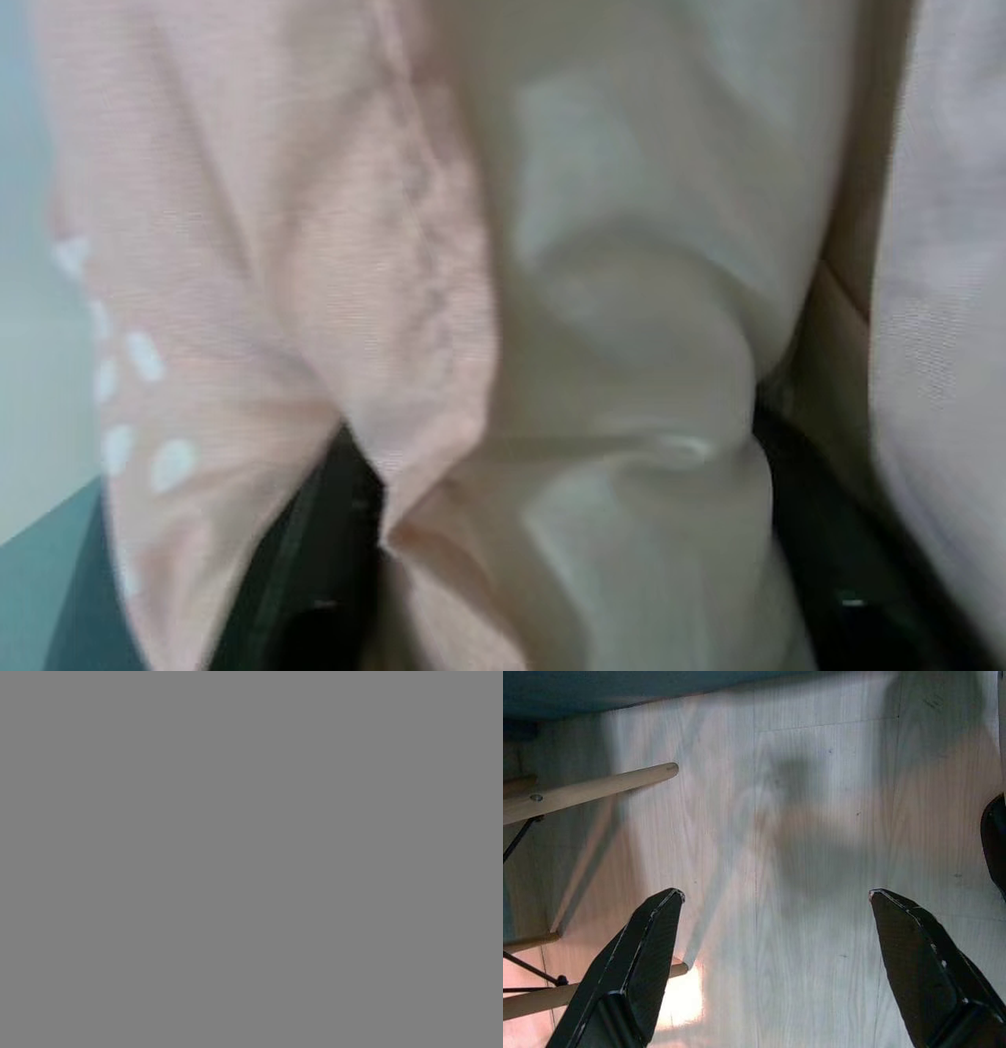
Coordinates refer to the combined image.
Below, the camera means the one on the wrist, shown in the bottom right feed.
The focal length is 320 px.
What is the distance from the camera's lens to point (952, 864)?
419mm

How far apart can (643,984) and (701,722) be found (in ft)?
1.702

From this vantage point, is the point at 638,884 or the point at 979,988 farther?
the point at 638,884

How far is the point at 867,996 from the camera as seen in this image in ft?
1.588

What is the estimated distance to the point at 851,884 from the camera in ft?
1.562

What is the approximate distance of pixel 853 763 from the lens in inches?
17.77

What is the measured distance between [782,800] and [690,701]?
226 mm

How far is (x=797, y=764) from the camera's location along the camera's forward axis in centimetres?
48.1

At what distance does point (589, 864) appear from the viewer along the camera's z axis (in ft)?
2.280

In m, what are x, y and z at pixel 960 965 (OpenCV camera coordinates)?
(0.046, 0.024, 0.072)

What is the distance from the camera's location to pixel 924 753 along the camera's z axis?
1.358 feet

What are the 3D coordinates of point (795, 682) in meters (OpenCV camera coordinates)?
(0.053, -0.251, 0.457)

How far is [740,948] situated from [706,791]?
0.927 ft

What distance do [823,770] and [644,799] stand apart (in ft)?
1.102

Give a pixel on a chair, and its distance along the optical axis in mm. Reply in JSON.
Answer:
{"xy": [590, 792], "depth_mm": 450}

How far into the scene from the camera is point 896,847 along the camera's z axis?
1.458ft

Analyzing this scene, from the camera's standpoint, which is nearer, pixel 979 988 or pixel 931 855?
pixel 979 988

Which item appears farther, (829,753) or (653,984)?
(829,753)
